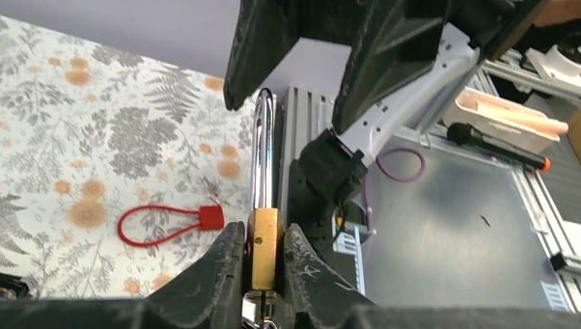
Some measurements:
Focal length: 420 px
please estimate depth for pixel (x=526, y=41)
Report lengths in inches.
52.4 inches
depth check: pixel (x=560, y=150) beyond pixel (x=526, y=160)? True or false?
true
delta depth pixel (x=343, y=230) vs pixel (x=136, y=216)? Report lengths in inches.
3.8 inches
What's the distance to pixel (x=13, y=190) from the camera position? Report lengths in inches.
20.0 inches
